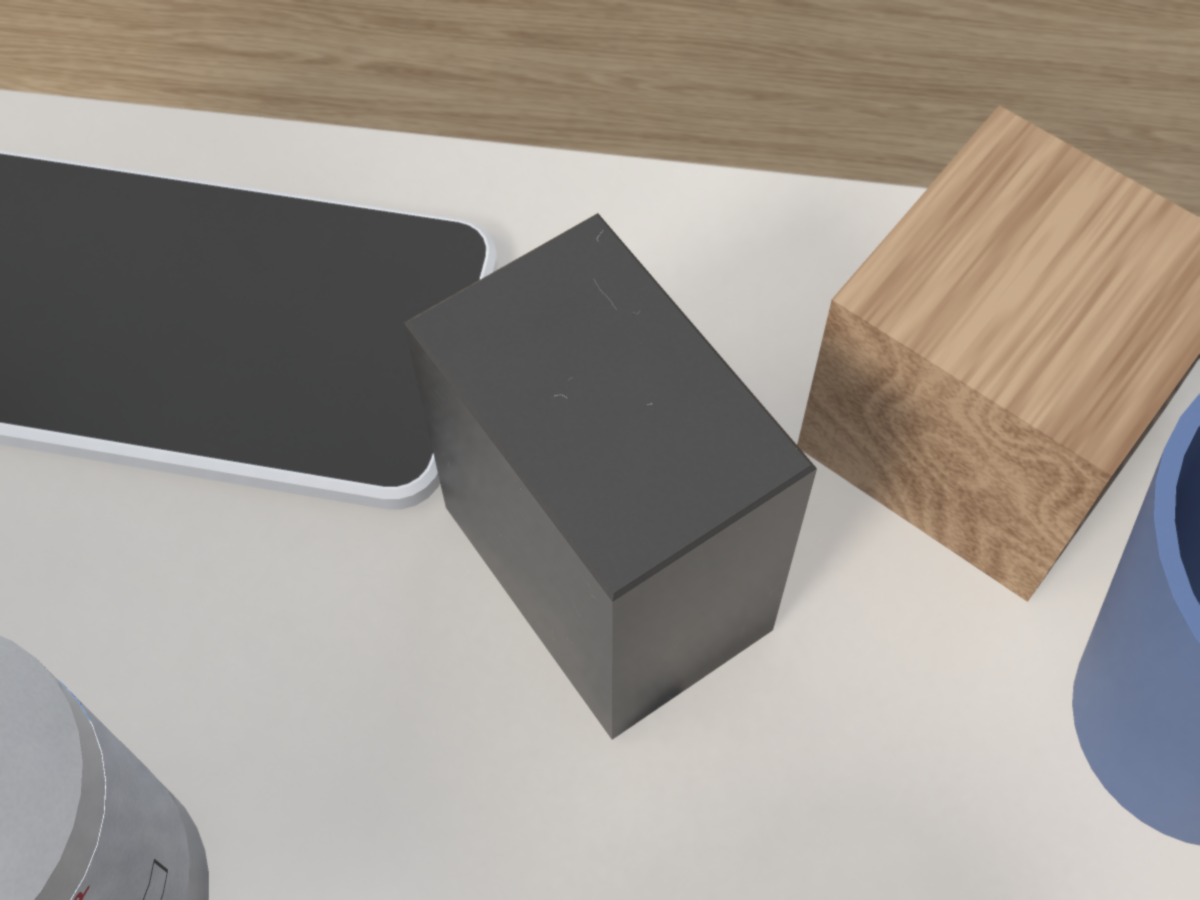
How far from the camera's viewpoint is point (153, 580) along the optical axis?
30.4 cm

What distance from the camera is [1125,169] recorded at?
1.173 m

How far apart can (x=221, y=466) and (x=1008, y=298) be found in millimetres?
160

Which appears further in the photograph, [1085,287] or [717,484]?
[1085,287]

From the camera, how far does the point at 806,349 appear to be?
12.95 inches

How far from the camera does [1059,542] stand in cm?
27.6

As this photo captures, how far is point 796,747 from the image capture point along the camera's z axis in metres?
0.287

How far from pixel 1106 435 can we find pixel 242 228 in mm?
192

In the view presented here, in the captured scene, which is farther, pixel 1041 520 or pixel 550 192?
pixel 550 192

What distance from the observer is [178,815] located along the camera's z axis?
26.5cm

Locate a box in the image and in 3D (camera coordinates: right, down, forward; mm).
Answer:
(609,469), at (1, 3, 233)

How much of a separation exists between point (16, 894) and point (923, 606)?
0.583 ft

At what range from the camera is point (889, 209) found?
0.346m

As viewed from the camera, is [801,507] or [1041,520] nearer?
[801,507]

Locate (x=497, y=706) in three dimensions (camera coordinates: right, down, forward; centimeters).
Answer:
(-2.0, 5.0, 29.1)

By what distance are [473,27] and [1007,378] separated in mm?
1059

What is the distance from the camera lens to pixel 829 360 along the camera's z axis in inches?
11.14

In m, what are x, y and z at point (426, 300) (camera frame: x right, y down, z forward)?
(-0.038, -0.033, 0.326)
